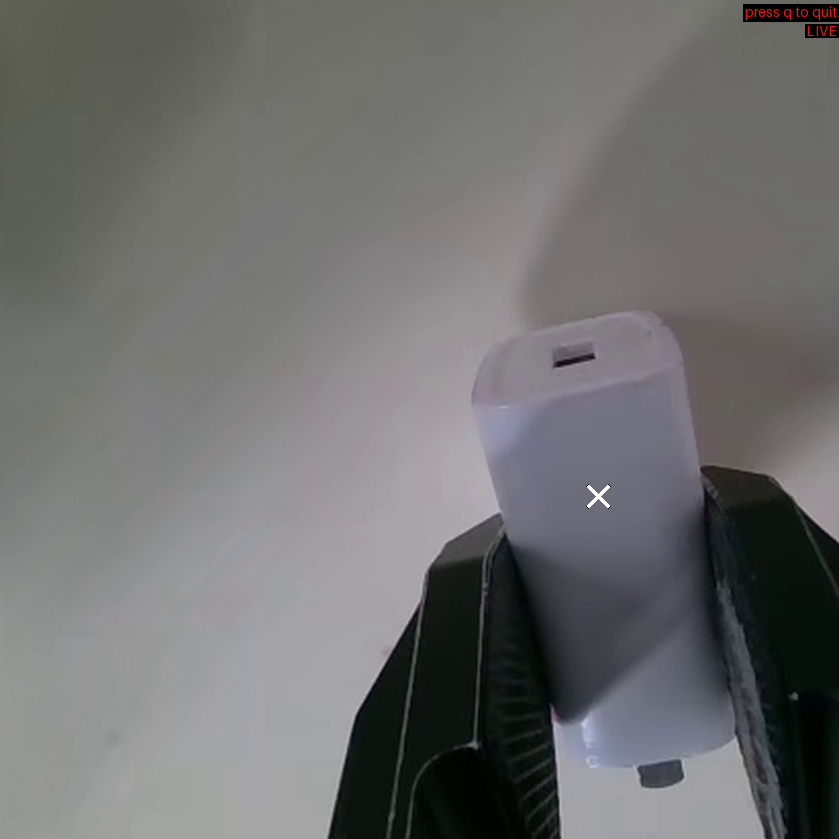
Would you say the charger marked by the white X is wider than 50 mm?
no

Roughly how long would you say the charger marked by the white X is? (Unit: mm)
Roughly 50 mm.

